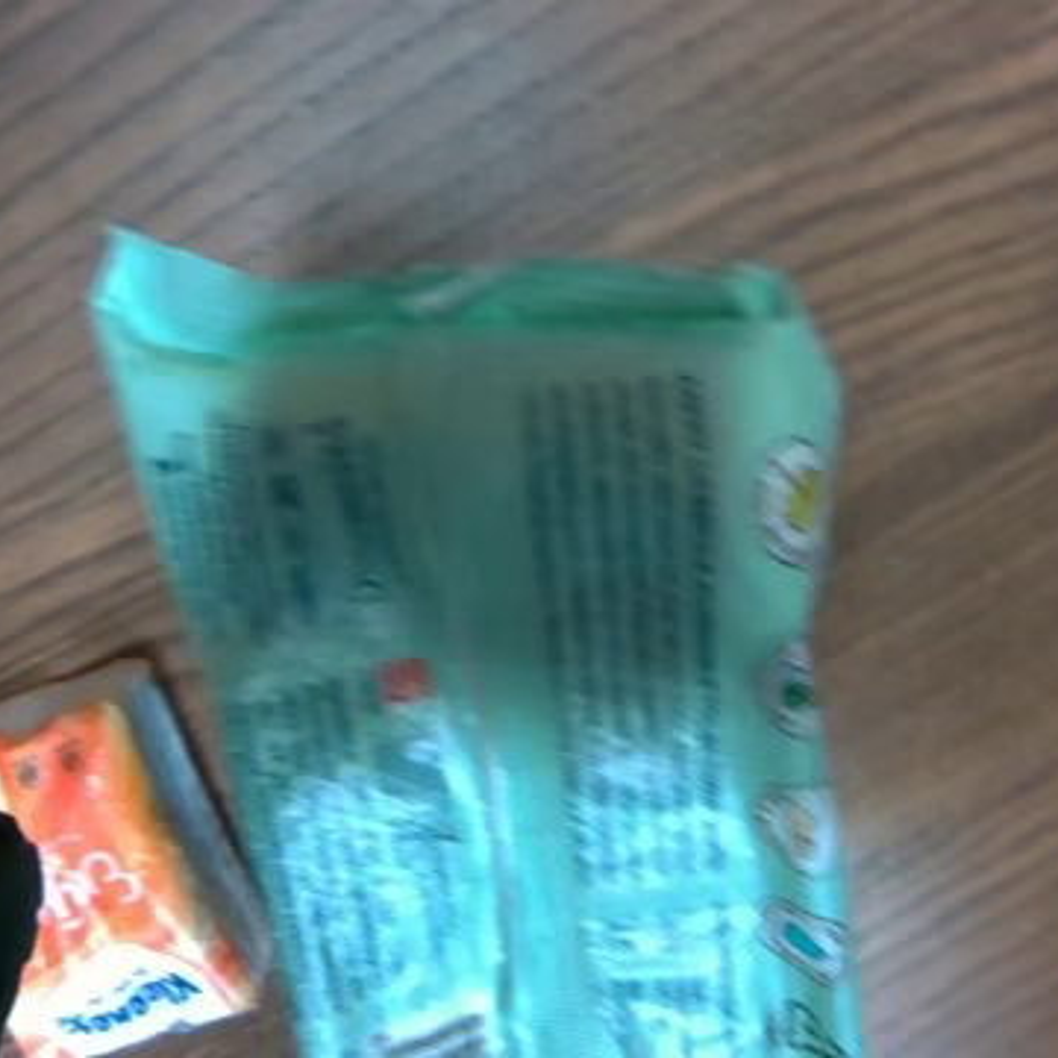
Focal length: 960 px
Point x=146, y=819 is 1.1 inches above the work surface.
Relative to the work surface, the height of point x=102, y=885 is 1.2 inches.
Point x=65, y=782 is 1.1 inches above the work surface.
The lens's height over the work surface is 7.9 inches.
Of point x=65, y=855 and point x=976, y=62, point x=65, y=855 is higher.
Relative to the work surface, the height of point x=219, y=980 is 1.1 inches.
